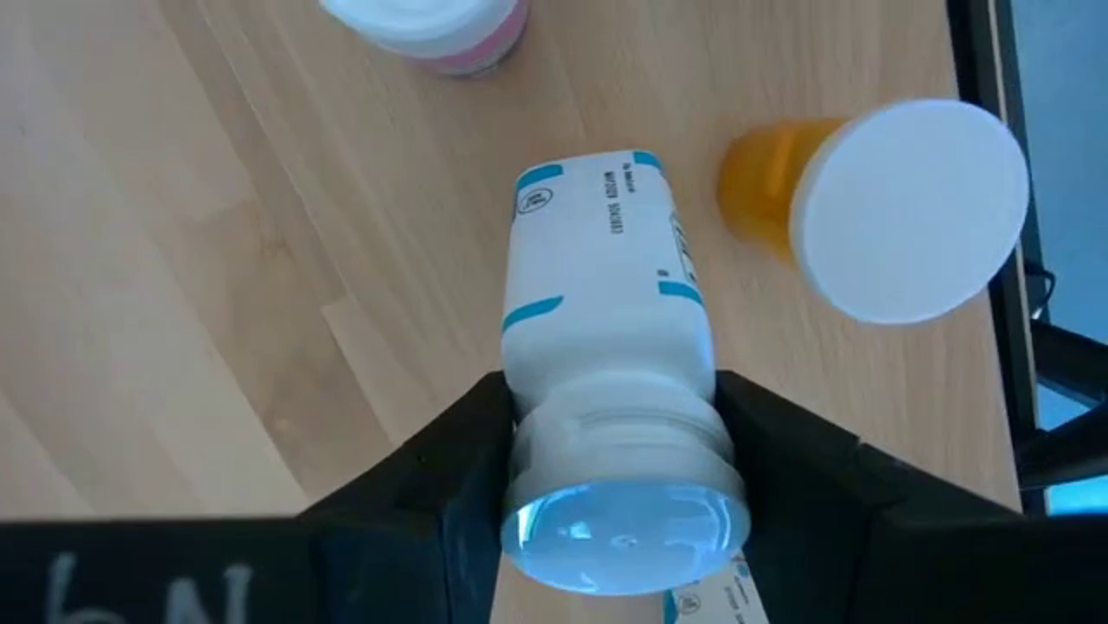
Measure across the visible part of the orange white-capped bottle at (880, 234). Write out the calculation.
True size ≈ 4.2 cm
Endpoints: (860, 117), (896, 322)
Apparent size = √((896 - 860)² + (322 - 117)²) = 208 px
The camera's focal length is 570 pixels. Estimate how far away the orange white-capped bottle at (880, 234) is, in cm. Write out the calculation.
Distance = focal length · true size / apparent size = 570 · 4.2 / 208 = 11.5 cm
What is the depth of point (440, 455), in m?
0.072
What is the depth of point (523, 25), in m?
0.156
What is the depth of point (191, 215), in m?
0.214
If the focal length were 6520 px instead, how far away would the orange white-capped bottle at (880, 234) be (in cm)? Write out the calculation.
Distance = focal length · true size / apparent size = 6520 · 4.2 / 208 = 131.7 cm
